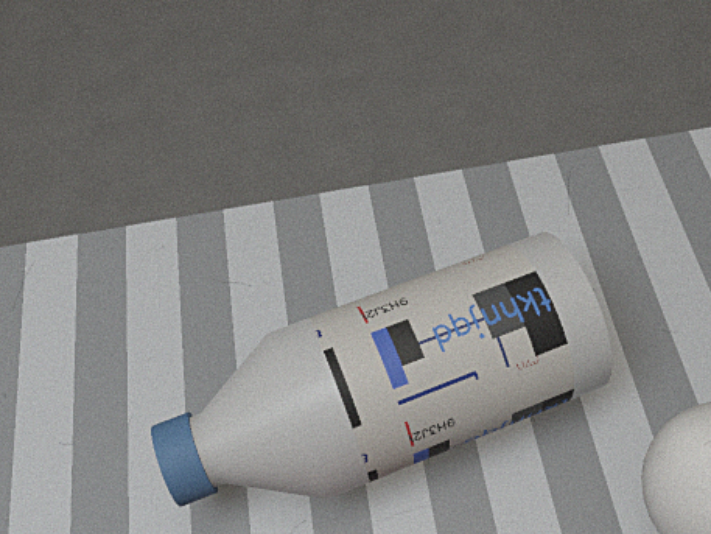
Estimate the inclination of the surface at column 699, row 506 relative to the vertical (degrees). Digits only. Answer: 41
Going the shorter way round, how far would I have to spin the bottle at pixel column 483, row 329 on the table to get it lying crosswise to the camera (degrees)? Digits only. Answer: 20
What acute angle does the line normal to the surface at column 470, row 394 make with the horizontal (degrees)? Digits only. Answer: 38
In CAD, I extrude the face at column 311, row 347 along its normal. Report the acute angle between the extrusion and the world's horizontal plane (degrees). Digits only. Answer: 76
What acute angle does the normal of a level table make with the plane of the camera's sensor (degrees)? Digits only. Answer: 57
